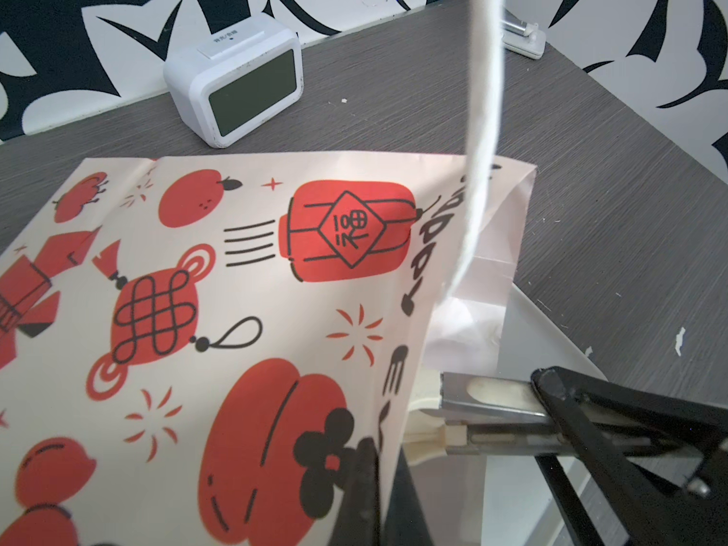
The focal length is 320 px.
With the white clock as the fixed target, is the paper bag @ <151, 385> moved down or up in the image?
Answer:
up
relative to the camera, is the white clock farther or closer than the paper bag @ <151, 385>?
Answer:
farther
